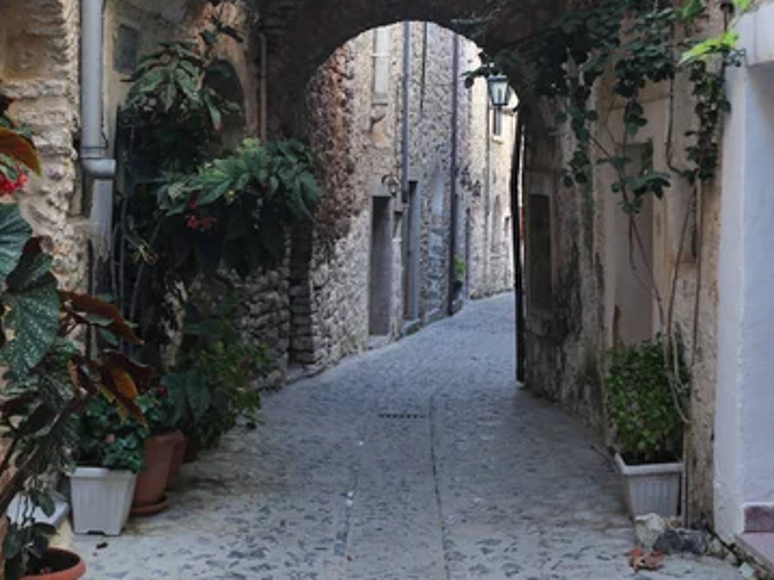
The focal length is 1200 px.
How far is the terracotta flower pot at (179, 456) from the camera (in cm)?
605.7
